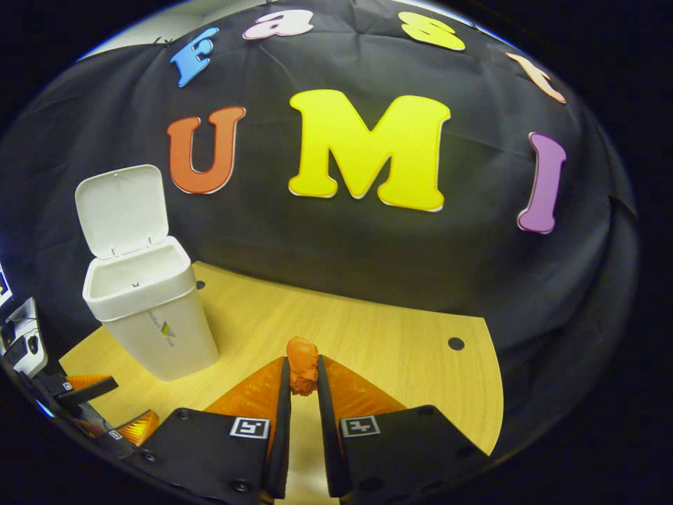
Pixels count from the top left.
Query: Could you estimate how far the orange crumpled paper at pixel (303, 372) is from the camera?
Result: 116 millimetres
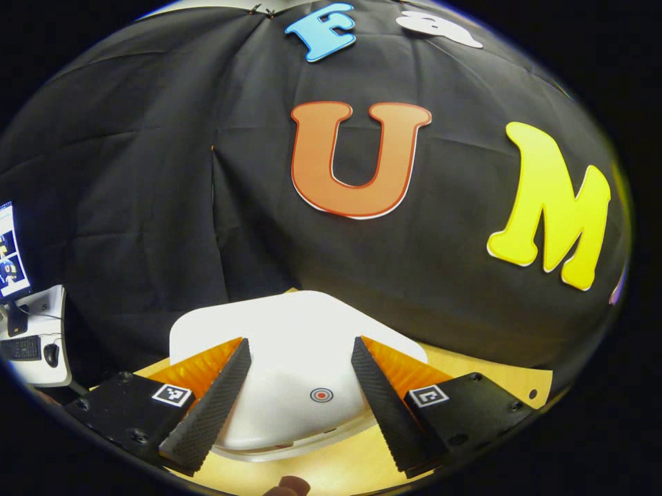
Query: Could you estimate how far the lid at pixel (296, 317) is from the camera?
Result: 209 millimetres
